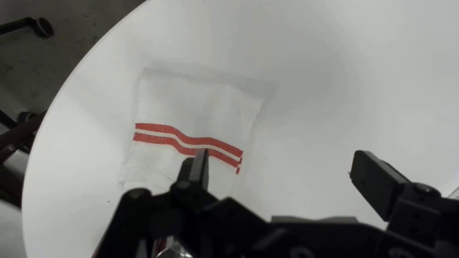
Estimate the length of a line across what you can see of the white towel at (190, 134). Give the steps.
True size ≈ 14.2 cm
Edge pixels: (135, 124), (245, 145)
Apparent size = √((245 - 135)² + (145 - 124)²) = 112 px
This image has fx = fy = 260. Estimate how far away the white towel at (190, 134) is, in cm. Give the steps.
Distance from the camera = focal length · true size / apparent size = 260 · 14.2 / 112 = 33.0 cm
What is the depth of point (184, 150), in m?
0.341
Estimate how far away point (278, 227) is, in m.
0.085
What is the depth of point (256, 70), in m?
0.311
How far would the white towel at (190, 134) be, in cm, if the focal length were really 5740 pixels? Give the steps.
Distance from the camera = focal length · true size / apparent size = 5740 · 14.2 / 112 = 727.8 cm
